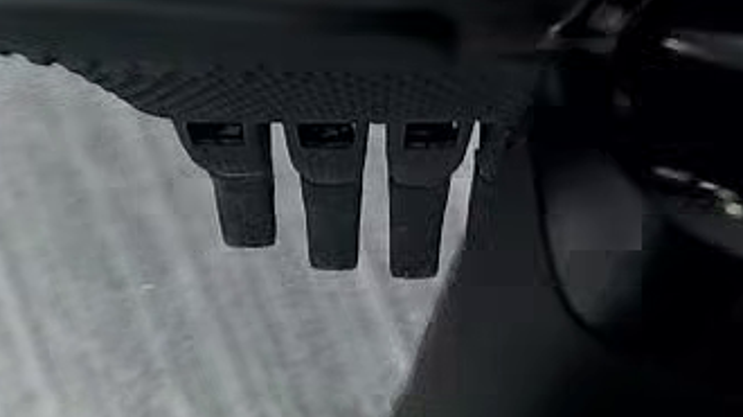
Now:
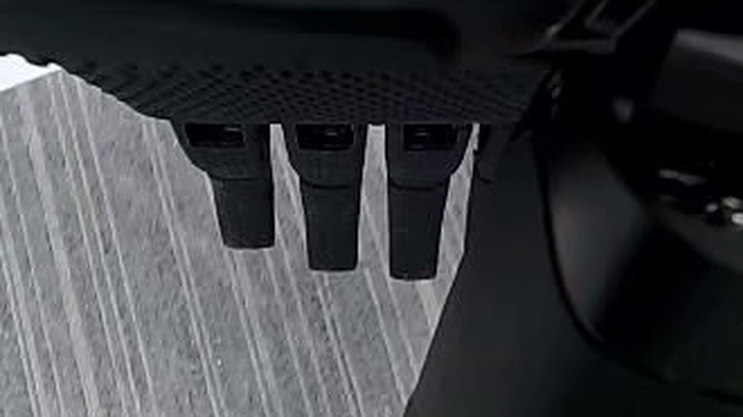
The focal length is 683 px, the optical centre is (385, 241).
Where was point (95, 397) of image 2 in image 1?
[28, 336]
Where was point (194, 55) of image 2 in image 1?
on the gripper
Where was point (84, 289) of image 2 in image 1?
[5, 233]
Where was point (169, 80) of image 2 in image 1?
on the gripper
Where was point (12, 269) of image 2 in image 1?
out of view
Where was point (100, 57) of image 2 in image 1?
on the gripper
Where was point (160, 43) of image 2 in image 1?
on the gripper
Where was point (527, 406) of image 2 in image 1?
on the gripper
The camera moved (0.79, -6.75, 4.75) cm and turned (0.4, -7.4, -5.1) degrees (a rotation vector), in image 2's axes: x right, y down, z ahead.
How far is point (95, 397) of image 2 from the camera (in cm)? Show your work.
Same point in image 1: (28, 336)
Lens distortion: small
Corrected for the turn = (28, 336) rotated by (-0.4, 7.4, 5.1) degrees = (127, 309)
Shift in y = 309 - 397 = -88 px
Pixels from centre = 309 - 241 = 68 px
Depth = (focal length · move down - pixels from centre · move ahead) / shift = (683 · (-6.75) - 68 · 4.75) / (-88) = (-4610.25 - 323) / (-88) = -4933.25 / (-88) = 56.1 cm
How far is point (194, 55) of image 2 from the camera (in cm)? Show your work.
Same point in image 1: it moves with the camera, so can't triangulate
Depth ≈ 6.8 cm
